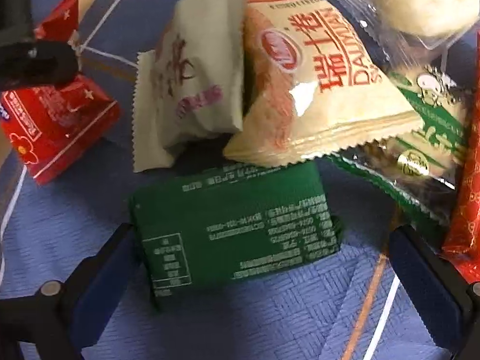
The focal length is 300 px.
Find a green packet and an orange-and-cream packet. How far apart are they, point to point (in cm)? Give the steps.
Green packet: at (233, 222), depth ≈ 9.4 cm
Orange-and-cream packet: at (321, 98), depth ≈ 8.8 cm
Difference across the image ≈ 4.8 cm
Depth difference = 9.4 − 8.8 = 0.6 cm
Straight-line distance = √(difference across the image² + depth difference²) = √(4.8² + 0.6²) = 4.8 cm
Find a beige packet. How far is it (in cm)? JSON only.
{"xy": [187, 96], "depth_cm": 8.9}
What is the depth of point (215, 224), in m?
0.095
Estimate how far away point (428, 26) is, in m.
0.107
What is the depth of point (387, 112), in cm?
9.2
